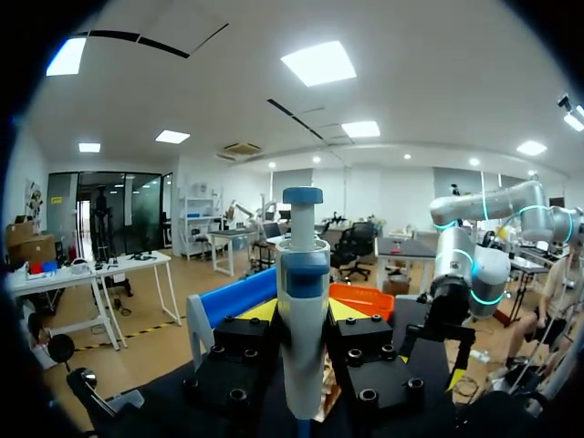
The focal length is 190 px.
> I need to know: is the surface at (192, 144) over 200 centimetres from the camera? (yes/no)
Yes.
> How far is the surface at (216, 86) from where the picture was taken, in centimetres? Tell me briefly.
The range from the camera to the surface at (216, 86) is 166.4 centimetres.
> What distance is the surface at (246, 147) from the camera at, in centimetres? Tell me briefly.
The estimated depth of the surface at (246, 147) from the camera is 405.3 centimetres.
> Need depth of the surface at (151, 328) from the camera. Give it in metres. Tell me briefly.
The distance from the camera to the surface at (151, 328) is 1.353 metres.
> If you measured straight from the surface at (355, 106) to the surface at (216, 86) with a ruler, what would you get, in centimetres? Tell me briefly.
The estimated distance from the surface at (216, 86) to the surface at (355, 106) is 184.6 centimetres.
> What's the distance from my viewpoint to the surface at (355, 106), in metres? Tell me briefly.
The surface at (355, 106) has a depth from the camera of 2.249 metres.
